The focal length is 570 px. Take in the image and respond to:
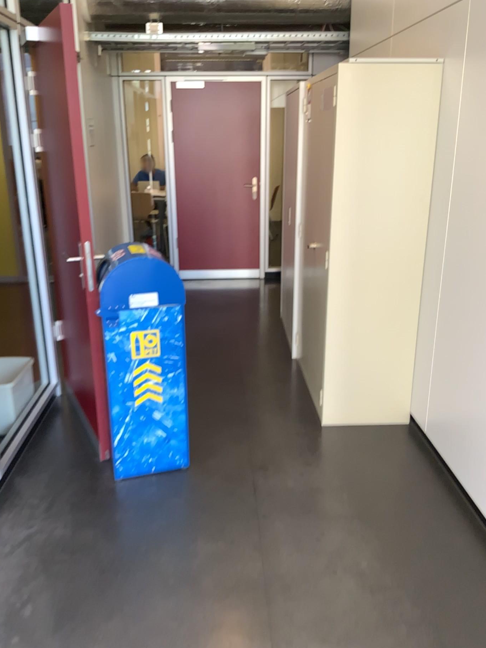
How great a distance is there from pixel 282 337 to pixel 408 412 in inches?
63.3

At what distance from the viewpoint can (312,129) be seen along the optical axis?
110 inches

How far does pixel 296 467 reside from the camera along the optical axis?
9.44 feet

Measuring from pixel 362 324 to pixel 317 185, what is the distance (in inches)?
30.6

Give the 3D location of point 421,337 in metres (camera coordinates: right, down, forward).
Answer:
(0.94, 0.07, 3.03)

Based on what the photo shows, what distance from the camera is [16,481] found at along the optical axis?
9.02 feet

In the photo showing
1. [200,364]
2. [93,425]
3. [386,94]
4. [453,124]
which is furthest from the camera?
[200,364]

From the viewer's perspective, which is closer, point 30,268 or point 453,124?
point 453,124

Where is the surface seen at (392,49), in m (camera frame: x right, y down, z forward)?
(0.88, -1.62, 3.35)

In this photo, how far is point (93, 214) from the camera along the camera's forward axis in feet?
9.05

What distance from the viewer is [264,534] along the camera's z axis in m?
2.40

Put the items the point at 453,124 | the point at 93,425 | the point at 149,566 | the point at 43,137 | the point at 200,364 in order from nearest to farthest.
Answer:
the point at 149,566 < the point at 453,124 < the point at 93,425 < the point at 43,137 < the point at 200,364

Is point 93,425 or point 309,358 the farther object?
point 309,358

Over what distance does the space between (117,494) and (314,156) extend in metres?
1.88

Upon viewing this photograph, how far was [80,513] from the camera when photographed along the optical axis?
2.53 m

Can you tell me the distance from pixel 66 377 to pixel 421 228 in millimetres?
2079

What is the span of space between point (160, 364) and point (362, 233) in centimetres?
122

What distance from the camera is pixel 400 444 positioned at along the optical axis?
3.09m

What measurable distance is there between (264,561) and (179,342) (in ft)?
3.27

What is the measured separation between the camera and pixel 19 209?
3.13m

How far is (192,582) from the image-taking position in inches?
84.2

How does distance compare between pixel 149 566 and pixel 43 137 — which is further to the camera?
pixel 43 137

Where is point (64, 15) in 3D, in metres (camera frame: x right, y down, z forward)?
(-0.72, -1.25, 2.29)
